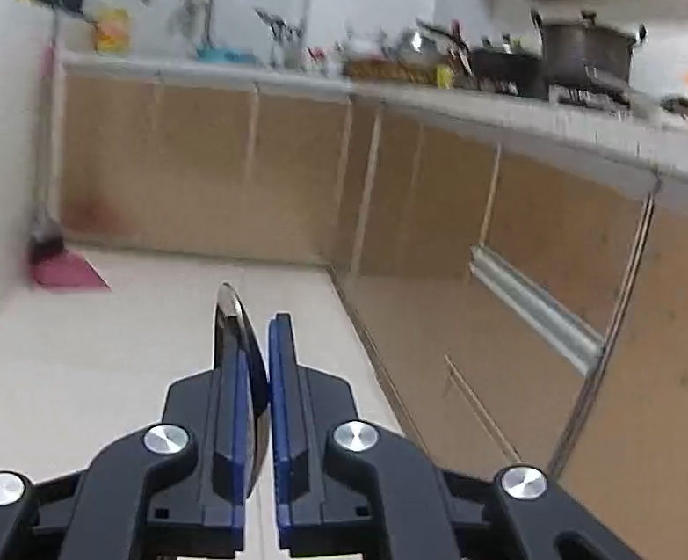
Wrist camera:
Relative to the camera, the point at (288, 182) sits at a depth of 207 cm.
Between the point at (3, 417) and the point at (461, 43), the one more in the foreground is the point at (3, 417).
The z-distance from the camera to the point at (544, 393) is 74 cm.
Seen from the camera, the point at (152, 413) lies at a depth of 119 cm.
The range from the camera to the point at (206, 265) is 209 cm.
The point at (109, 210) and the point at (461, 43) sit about 145 cm from each other.
